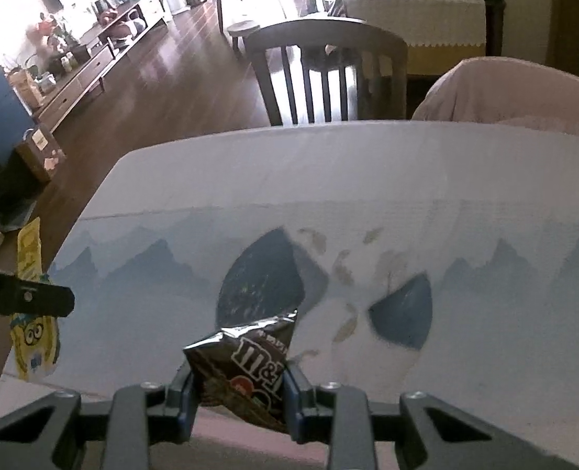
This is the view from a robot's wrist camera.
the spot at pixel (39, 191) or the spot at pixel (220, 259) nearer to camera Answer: The spot at pixel (220, 259)
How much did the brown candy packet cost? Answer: I can't tell its price from the photo.
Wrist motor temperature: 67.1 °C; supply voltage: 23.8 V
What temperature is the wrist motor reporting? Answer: 67.1 °C
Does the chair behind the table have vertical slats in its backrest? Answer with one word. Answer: Yes
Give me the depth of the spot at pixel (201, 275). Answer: 0.48 m
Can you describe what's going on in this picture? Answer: A dark gripper at the bottom of the view is by a brown M&M's packet, in front of a pale surface printed with blue-grey mountains. A yellow packet is near another dark gripper part at the left edge. Behind the table are a slatted chair, a wooden floor and a cluttered shelf.
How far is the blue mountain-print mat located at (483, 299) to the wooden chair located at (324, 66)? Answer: 2.02 m
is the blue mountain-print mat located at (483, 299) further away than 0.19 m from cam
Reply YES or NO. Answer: YES
